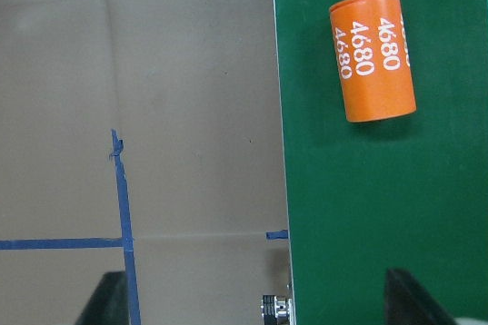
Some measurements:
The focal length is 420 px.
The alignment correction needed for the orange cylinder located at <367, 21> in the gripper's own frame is 8.2 centimetres right and 11.7 centimetres up.
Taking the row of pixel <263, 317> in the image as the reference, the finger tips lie above it.
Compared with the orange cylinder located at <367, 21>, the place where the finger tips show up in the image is lower.
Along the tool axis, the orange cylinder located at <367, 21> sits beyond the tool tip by 12.5 centimetres.
